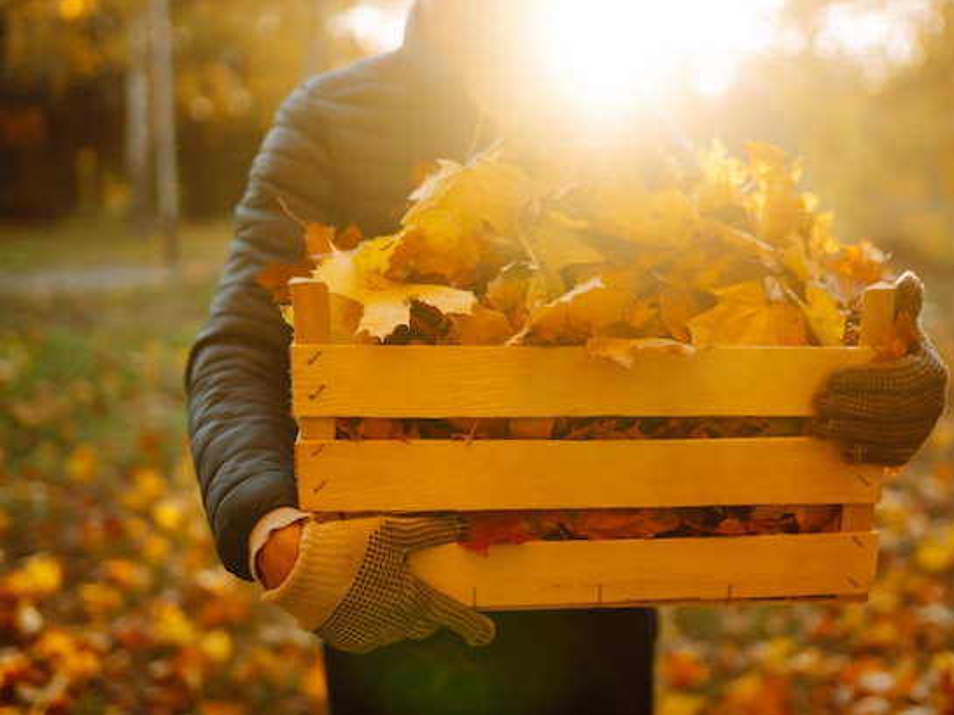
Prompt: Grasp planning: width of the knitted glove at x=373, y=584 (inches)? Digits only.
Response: 4.2

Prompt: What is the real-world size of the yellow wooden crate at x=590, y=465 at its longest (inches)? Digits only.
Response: 17.7

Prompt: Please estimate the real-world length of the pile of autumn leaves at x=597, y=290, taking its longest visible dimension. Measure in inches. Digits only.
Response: 19.0

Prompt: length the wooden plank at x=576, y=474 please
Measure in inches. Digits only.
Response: 17.9

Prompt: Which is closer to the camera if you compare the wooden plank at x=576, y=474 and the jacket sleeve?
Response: wooden plank

